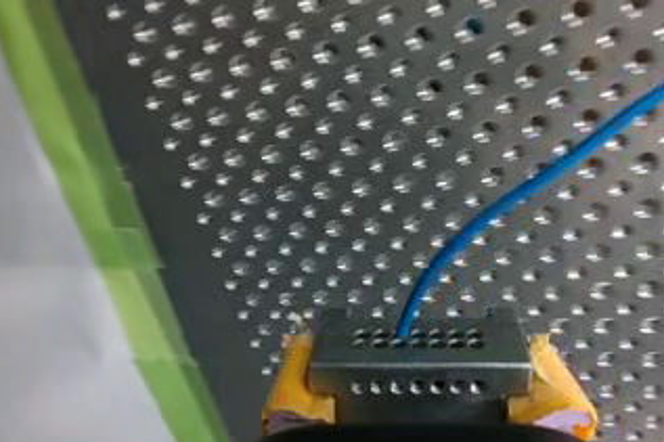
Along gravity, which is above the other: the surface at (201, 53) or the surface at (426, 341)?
The surface at (426, 341)

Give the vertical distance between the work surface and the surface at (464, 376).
165 millimetres

